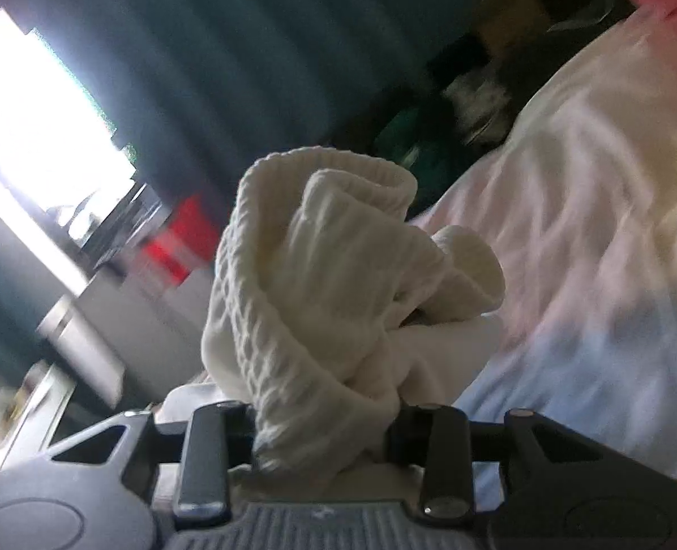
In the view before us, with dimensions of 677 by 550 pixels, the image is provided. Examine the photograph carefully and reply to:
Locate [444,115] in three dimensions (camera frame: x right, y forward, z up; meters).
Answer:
(0.327, 1.209, 0.493)

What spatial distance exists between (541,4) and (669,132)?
3.796 feet

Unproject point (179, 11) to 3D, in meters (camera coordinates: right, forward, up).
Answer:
(-0.609, 1.327, 1.038)

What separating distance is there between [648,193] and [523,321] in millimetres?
211

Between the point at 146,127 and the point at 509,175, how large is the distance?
4.755 feet

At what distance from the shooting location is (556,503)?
0.052 meters

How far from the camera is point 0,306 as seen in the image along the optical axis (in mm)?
1613

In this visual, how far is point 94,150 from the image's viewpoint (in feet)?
5.316

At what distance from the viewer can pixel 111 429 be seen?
76mm

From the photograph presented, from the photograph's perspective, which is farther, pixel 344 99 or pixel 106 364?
pixel 344 99

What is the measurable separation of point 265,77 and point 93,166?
2.923ft

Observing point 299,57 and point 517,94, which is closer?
point 517,94

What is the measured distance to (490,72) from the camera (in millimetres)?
1374

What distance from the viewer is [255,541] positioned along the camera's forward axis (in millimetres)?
48

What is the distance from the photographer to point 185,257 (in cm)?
130.3

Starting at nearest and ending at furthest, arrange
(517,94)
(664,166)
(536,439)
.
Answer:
1. (536,439)
2. (664,166)
3. (517,94)

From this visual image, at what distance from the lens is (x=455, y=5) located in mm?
1476

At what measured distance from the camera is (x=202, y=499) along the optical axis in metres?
0.057

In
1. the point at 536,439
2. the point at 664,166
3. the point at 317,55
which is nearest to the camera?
the point at 536,439

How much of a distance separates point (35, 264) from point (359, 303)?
2247 millimetres

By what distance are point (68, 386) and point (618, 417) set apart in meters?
2.165

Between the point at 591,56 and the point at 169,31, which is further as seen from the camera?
the point at 169,31

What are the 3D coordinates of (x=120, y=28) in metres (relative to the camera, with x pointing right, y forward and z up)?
(-0.852, 1.299, 0.993)
